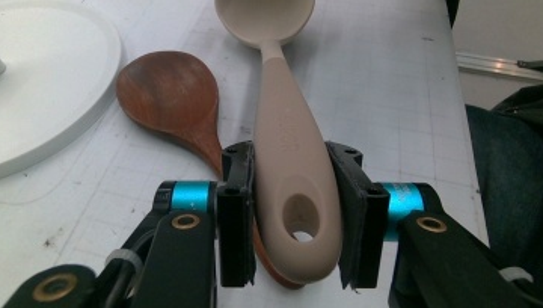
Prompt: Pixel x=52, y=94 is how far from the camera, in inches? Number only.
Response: 9.7

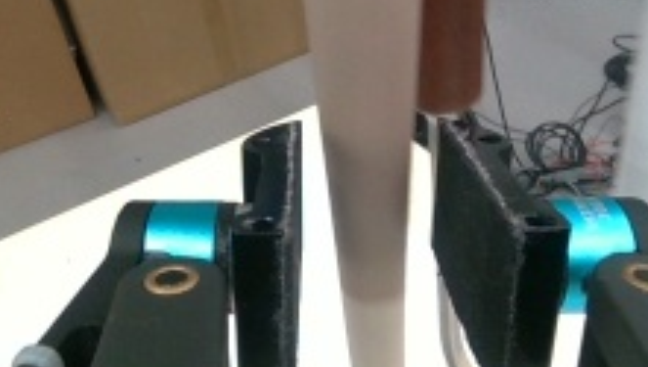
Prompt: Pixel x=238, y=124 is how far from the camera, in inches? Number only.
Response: 73.4

